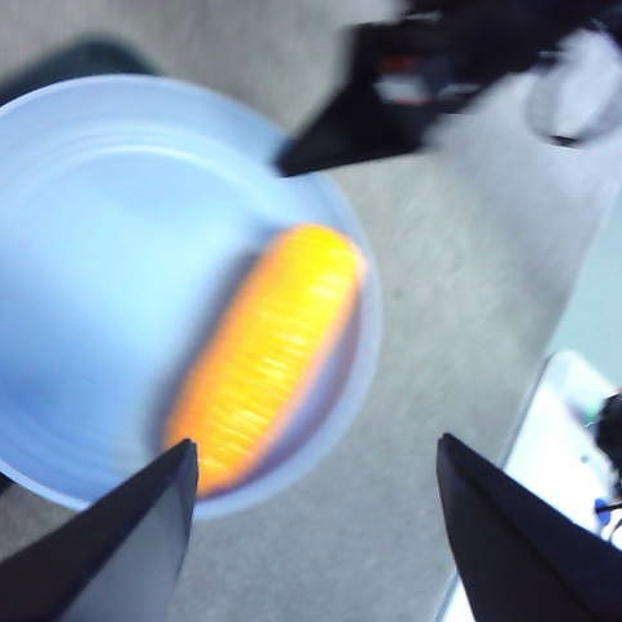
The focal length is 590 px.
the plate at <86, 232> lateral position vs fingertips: 12.0 centimetres left
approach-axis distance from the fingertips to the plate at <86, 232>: 19.0 centimetres
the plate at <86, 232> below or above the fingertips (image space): above
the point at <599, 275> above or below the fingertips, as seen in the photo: above
